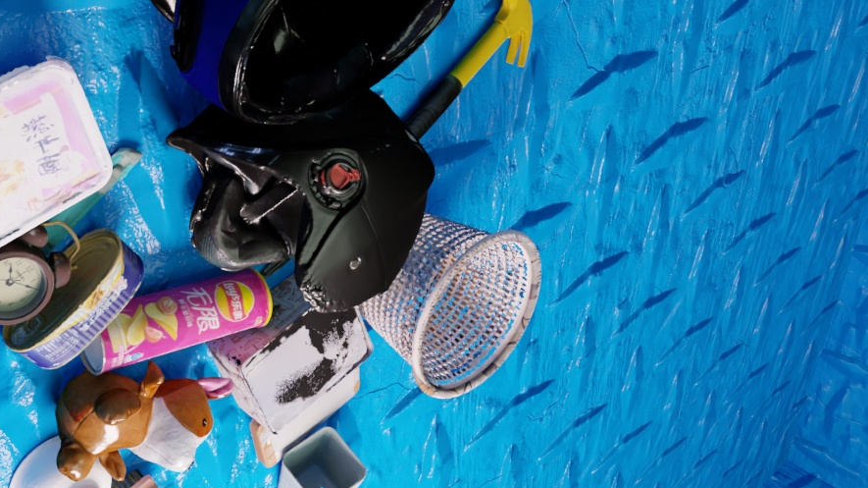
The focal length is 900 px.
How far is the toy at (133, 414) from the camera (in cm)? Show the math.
Edges: (60, 395), (227, 395)
Actual span across the line of sight ≈ 18.4 cm
Apparent span = 227 - 60 = 167 px
Depth = focal length × actual span / apparent span = 900 × 18.4 / 167 = 99.2 cm
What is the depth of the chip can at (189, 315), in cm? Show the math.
Edges: (81, 355), (272, 299)
Actual span across the line of sight ≈ 21.7 cm
Apparent span = √((272 - 81)² + (355 - 299)²) = 199 px
Depth = focal length × actual span / apparent span = 900 × 21.7 / 199 = 98.1 cm
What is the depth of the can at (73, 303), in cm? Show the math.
Edges: (125, 243), (30, 360)
Actual span across the line of sight ≈ 14.8 cm
Apparent span = √((125 - 30)² + (360 - 243)²) = 151 px
Depth = focal length × actual span / apparent span = 900 × 14.8 / 151 = 88.2 cm
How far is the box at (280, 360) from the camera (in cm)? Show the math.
Edges: (240, 408), (356, 310)
Actual span across the line of sight ≈ 19.5 cm
Apparent span = √((356 - 240)² + (408 - 310)²) = 152 px
Depth = focal length × actual span / apparent span = 900 × 19.5 / 152 = 115.5 cm
